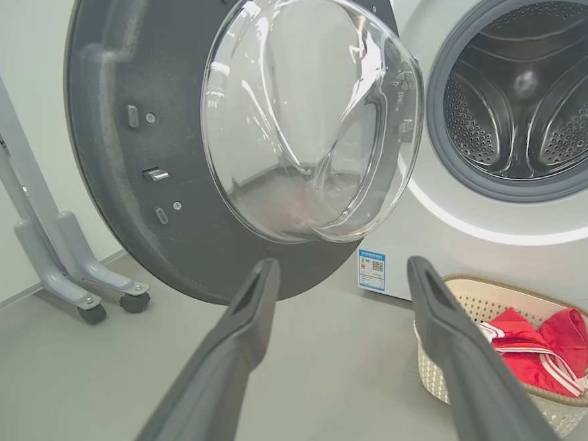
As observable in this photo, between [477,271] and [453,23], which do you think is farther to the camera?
[477,271]

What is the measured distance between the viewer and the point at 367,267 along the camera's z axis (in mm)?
743

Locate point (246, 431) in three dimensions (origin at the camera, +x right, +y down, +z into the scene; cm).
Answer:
(-6.8, 30.5, 47.1)

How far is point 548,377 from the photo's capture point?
0.457 meters

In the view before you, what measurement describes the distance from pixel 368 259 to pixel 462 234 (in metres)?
0.212

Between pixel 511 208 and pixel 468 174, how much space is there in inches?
3.82

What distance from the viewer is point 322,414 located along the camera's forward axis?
1.601 feet

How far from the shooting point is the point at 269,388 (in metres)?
0.520

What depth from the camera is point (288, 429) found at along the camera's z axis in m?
0.471

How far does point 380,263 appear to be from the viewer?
0.725 meters

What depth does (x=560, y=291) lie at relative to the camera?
1.831 feet

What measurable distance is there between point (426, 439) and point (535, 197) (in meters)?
0.441

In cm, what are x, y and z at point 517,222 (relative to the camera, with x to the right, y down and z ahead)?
(40.7, 0.2, 54.8)

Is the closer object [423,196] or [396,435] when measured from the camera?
[396,435]

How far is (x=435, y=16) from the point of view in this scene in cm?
48.6

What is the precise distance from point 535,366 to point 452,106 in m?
0.461

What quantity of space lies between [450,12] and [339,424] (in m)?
0.649

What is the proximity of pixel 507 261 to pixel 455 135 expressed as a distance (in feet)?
0.884

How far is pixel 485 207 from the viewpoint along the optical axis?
1.865ft

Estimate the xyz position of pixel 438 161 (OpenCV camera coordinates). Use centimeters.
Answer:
(27.0, -11.1, 58.8)

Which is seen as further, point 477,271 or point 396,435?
point 477,271
